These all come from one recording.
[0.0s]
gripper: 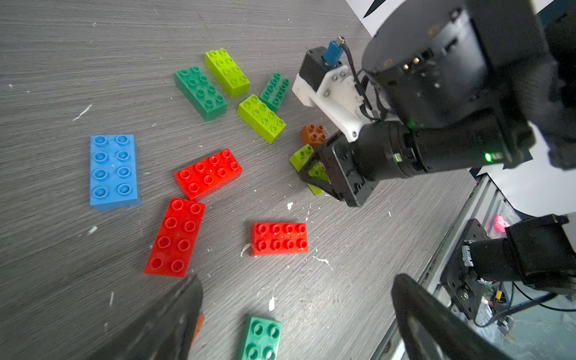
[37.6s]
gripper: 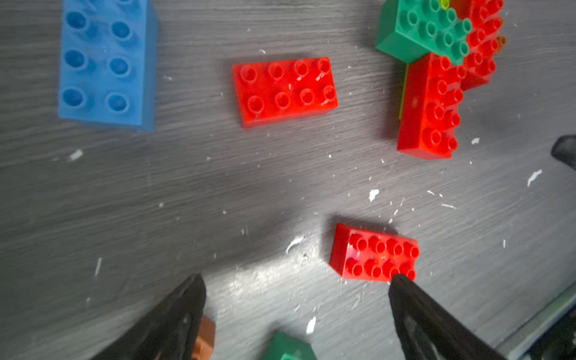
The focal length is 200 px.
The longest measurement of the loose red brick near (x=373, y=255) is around 2.5 inches.
